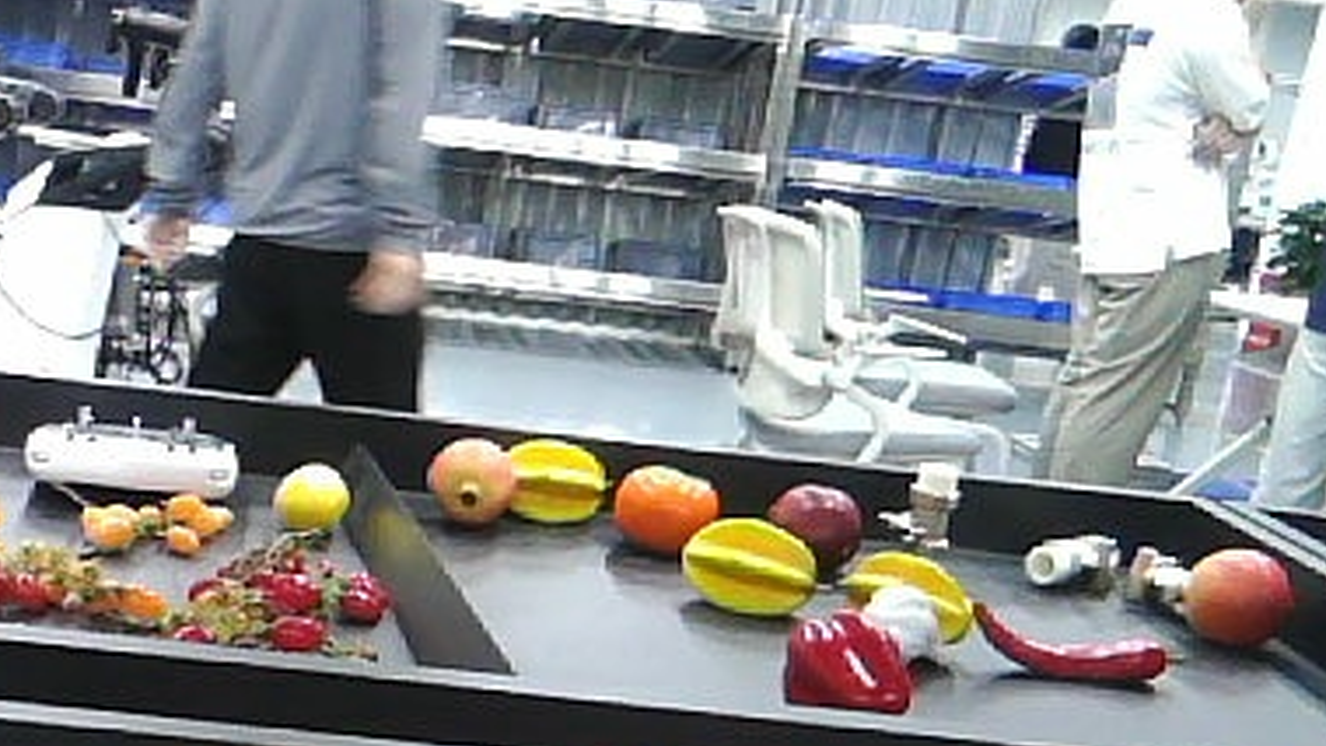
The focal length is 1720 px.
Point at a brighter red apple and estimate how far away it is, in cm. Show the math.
Position in the image: (1236, 590)
Edge pixels: (1238, 551), (1238, 646)
Size in the image = 646 - 551 = 95 px
Real size ≈ 7.1 cm
Distance = focal length * real size / size in the image = 1720 * 7.1 / 95 = 128.5 cm
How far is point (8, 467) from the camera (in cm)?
139.1
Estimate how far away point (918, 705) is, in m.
1.123
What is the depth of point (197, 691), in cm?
86.8
